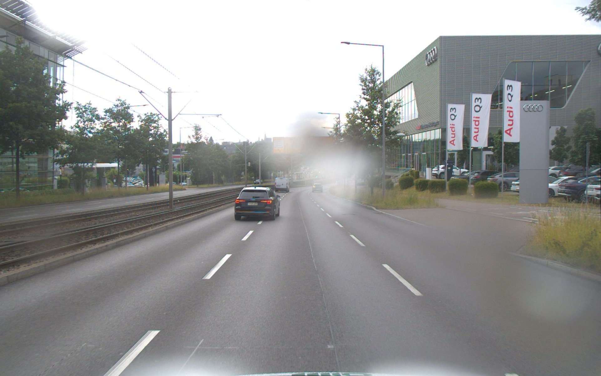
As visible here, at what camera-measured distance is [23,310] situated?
6124mm

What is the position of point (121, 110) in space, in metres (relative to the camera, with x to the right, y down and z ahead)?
(-23.43, -9.08, 64.51)

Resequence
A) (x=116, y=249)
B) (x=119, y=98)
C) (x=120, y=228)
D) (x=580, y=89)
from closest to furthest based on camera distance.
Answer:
(x=116, y=249) < (x=120, y=228) < (x=119, y=98) < (x=580, y=89)

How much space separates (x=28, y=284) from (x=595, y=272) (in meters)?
9.24

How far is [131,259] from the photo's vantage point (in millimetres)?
10200

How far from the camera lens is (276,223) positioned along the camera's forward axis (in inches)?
799

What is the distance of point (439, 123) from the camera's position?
73633 millimetres

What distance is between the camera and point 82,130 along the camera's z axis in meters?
52.2

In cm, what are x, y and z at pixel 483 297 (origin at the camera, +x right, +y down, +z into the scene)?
(248, 149, 704)

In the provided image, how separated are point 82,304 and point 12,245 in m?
8.81

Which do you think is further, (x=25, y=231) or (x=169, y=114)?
(x=169, y=114)

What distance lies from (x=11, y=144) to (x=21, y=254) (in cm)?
3206

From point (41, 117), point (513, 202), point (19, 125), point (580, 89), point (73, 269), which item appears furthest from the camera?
point (580, 89)

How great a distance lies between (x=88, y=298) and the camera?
268 inches

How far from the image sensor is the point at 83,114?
5195cm

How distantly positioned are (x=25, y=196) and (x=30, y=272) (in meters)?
40.9

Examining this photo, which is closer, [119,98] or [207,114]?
[207,114]

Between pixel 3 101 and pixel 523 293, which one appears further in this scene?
pixel 3 101

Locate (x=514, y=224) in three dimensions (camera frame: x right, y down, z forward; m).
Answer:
(7.23, 1.30, 17.49)

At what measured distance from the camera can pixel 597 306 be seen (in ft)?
21.7

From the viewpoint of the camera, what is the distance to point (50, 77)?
138ft

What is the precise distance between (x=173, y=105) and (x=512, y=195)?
2461 cm

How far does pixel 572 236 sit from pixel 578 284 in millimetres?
3590
